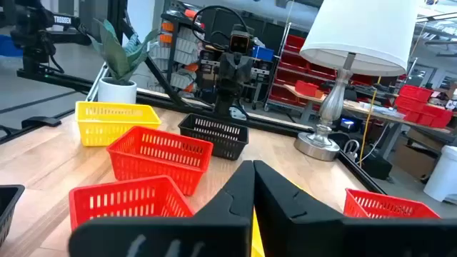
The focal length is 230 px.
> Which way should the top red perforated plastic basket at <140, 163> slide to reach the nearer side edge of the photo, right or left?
left
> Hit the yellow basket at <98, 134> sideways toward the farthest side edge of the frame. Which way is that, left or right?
right
